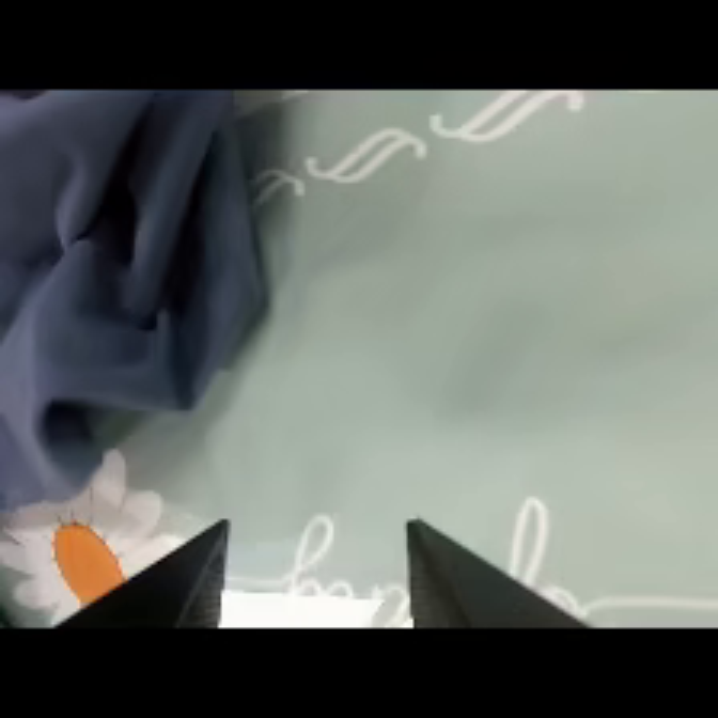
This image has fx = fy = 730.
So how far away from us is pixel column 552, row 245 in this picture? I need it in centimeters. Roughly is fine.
17 cm
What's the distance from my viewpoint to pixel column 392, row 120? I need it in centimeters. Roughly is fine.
18 cm
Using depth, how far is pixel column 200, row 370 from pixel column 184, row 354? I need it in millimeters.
8 mm
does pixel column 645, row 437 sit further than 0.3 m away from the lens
No
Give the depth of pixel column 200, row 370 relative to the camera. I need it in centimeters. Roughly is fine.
23 cm
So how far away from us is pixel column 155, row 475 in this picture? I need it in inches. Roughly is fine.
11 in
